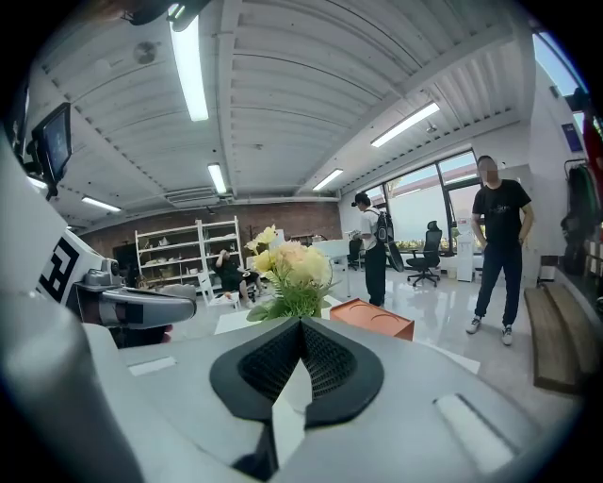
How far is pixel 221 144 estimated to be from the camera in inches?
74.47

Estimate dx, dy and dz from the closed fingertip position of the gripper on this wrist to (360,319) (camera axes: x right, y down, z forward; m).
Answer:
(0.188, 0.176, 0.288)

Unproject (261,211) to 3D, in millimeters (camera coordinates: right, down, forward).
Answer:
(-1279, -1062, 4337)

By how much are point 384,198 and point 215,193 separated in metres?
4.745

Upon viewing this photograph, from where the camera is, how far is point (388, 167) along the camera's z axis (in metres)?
3.145

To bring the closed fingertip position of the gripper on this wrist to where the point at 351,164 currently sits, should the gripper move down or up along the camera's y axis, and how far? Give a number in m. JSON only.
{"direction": "up", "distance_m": 2.107}

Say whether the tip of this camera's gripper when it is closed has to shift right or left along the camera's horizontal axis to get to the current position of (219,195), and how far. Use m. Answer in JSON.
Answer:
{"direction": "left", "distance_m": 2.239}

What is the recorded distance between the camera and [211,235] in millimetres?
3749

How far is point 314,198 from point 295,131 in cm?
280.2

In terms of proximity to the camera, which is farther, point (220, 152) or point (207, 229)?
point (207, 229)

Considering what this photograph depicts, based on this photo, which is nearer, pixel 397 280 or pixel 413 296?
pixel 413 296

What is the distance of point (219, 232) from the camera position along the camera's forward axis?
3826 millimetres

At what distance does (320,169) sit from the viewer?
2.968 m

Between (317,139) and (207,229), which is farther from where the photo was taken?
(207,229)

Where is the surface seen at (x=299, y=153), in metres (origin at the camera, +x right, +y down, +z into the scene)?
(-0.056, -1.859, 2.577)

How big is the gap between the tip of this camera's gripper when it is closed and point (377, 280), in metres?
1.968

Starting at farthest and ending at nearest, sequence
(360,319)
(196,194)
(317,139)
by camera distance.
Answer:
(196,194) > (317,139) > (360,319)

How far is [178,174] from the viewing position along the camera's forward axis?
2243 mm

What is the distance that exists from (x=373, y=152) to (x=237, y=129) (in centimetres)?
276.5

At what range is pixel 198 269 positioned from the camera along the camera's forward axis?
11.251 ft

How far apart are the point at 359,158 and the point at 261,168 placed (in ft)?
7.569

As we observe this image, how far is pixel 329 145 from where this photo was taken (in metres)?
2.416

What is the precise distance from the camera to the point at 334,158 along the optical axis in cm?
254.9

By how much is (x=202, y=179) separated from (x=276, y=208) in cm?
234.5

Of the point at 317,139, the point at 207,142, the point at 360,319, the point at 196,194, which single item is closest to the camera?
the point at 360,319

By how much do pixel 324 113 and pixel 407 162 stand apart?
2447 millimetres

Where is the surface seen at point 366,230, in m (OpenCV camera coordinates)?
(0.832, -0.189, 1.721)
